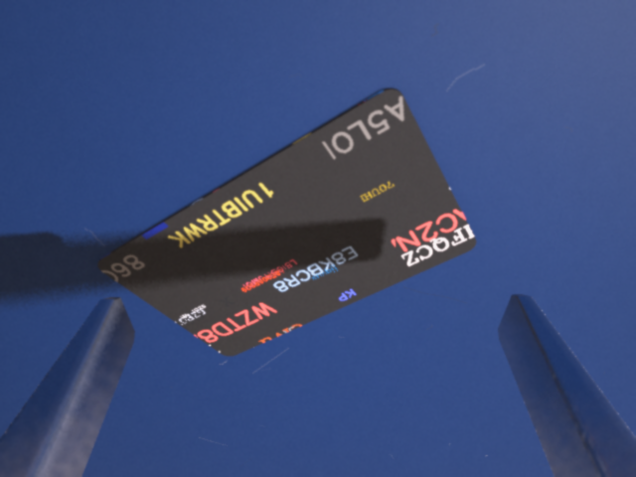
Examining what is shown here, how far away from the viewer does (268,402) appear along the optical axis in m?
0.169

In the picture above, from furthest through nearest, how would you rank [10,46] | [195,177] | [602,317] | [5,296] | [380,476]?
[380,476], [602,317], [5,296], [195,177], [10,46]

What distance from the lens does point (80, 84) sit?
0.274 ft

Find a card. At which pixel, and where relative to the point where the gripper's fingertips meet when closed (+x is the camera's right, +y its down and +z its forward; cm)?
(301, 232), offset (-0.4, -1.8, 1.7)

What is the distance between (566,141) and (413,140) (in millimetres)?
36

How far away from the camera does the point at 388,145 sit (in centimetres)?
9.7

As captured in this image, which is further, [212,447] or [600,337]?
[212,447]

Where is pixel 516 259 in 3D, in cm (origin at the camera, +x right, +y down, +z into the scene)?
(5.6, 0.6, 12.6)

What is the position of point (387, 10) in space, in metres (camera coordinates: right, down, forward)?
(0.012, -0.041, 0.079)

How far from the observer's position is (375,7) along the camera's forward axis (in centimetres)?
7.9

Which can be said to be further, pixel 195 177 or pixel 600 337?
pixel 600 337

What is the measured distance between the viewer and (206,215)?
105 mm

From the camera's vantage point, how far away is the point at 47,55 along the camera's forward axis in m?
0.079

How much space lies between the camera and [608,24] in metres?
0.084

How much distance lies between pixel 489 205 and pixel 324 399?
0.330 ft

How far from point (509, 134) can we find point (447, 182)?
0.055 feet

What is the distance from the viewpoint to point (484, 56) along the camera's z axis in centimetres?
8.6

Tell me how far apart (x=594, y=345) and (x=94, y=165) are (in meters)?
0.170
